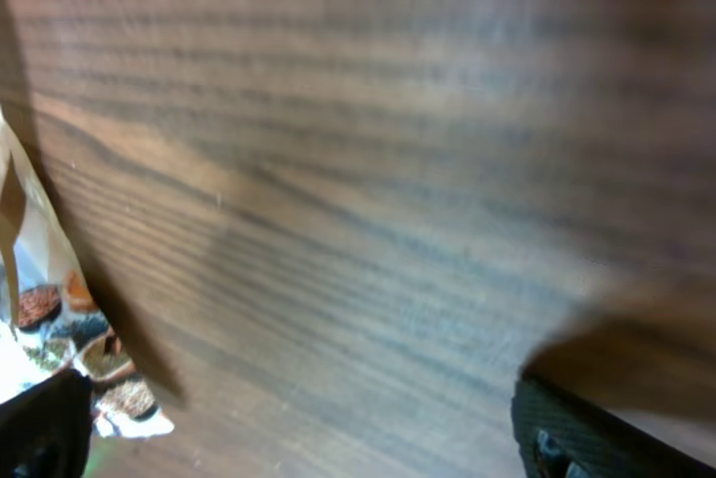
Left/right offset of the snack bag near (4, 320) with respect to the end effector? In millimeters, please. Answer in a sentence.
With respect to the gripper tips, the lateral displacement of the snack bag near (4, 320) is 96 millimeters left.
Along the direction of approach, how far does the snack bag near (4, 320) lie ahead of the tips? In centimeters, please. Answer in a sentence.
For the fingertips to be even with the snack bag near (4, 320), the arm must advance 3.8 centimeters.
